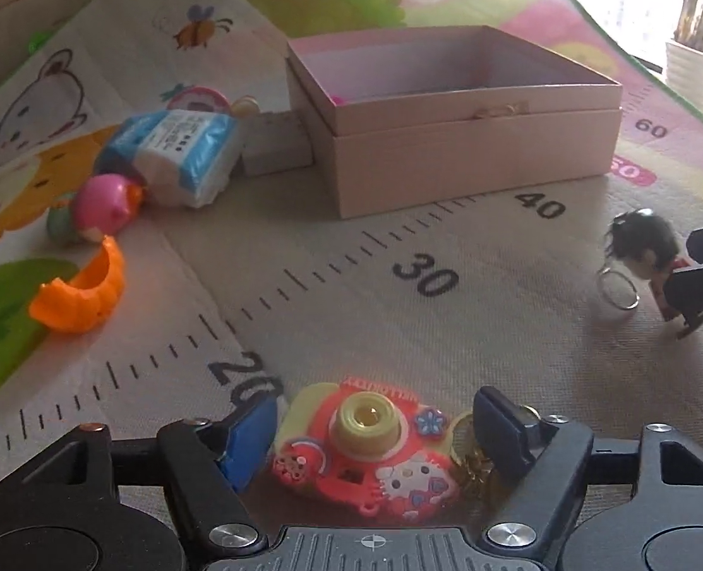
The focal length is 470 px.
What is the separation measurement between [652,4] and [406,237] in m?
2.398

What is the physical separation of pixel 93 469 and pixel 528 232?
0.786 feet

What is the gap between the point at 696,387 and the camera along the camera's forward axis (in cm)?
16.1

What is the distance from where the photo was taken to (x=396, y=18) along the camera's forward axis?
1.689 ft

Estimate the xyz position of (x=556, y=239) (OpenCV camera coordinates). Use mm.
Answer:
(114, -26, 245)

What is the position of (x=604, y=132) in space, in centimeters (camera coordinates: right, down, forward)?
(17.0, -10.3, 27.4)

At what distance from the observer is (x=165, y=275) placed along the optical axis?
0.243 metres

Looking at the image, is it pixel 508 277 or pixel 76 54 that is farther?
pixel 76 54

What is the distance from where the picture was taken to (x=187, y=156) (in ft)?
0.903

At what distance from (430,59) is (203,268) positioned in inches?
11.90

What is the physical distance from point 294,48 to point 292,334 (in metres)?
0.278

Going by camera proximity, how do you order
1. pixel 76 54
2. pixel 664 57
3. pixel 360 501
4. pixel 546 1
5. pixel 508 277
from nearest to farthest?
pixel 360 501, pixel 508 277, pixel 546 1, pixel 76 54, pixel 664 57

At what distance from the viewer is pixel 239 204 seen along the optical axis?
291mm

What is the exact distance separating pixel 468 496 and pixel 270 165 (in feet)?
0.836

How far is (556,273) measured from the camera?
22.5 centimetres

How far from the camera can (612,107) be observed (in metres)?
0.264

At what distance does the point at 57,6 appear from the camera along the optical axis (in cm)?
85.8

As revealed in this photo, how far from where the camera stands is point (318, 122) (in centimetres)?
27.1

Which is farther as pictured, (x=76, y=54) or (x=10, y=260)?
(x=76, y=54)

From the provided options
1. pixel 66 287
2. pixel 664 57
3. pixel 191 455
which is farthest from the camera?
pixel 664 57

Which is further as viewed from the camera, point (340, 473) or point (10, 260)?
point (10, 260)

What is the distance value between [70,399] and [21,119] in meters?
0.606

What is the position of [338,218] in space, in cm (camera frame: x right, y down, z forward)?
(-0.8, -3.8, 27.2)
